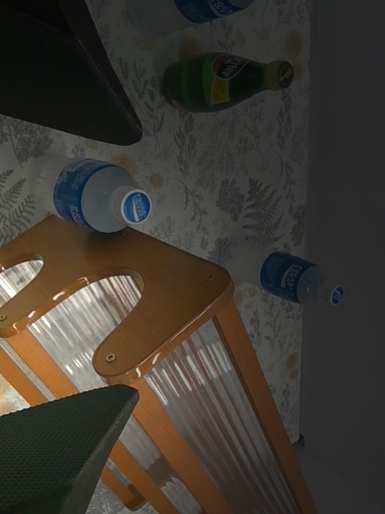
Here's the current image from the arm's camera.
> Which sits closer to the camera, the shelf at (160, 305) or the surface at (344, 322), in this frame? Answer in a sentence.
Out of the shelf at (160, 305) and the surface at (344, 322), closest to the camera is the shelf at (160, 305).
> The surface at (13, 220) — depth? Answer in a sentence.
The camera is separated from the surface at (13, 220) by 472 millimetres.
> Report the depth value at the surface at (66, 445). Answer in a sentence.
Seen from the camera, the surface at (66, 445) lies at a depth of 97 millimetres.
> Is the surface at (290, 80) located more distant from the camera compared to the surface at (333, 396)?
No
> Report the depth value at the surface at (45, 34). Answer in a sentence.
Relative to the camera, the surface at (45, 34) sits at a depth of 82 millimetres.
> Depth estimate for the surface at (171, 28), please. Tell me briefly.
The depth of the surface at (171, 28) is 469 millimetres.
